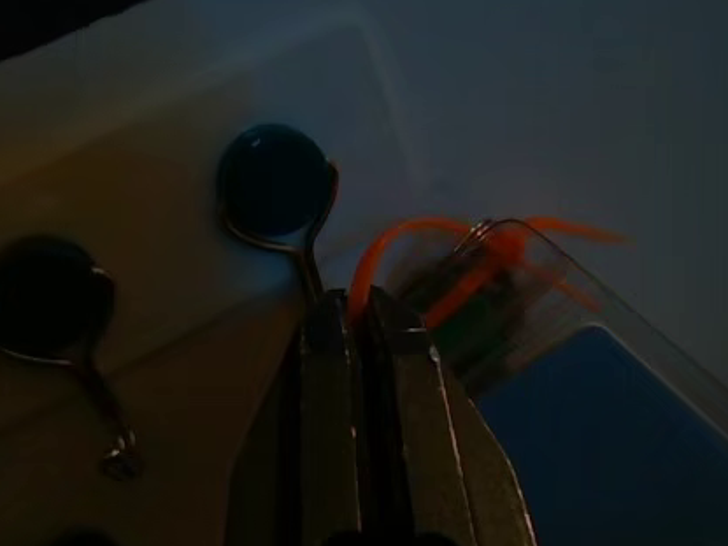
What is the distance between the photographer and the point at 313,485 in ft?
0.235

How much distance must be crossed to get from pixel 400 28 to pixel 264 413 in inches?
3.09

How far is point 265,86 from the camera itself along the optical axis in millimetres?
122

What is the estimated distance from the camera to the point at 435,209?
0.134 meters

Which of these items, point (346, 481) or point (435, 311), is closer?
point (346, 481)

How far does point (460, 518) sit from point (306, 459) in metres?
0.016

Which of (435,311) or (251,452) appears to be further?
(435,311)

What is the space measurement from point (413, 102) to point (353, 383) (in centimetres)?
6.7

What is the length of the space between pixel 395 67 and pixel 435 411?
7.2 cm

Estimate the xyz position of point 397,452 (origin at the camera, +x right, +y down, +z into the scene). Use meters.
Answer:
(0.003, 0.019, 0.077)

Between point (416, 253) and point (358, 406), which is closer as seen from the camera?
point (358, 406)

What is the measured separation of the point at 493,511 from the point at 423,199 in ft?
0.238

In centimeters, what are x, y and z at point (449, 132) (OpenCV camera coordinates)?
(1.7, -2.7, 13.6)

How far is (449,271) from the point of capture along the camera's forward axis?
12.6 centimetres

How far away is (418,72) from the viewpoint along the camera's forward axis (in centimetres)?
13.2

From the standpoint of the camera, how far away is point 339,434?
77mm

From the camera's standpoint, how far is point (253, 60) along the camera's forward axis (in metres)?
0.120

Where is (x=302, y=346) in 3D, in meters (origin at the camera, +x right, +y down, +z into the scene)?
(-0.008, 0.009, 0.090)

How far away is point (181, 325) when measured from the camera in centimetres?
12.5

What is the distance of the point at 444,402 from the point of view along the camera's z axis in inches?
3.30
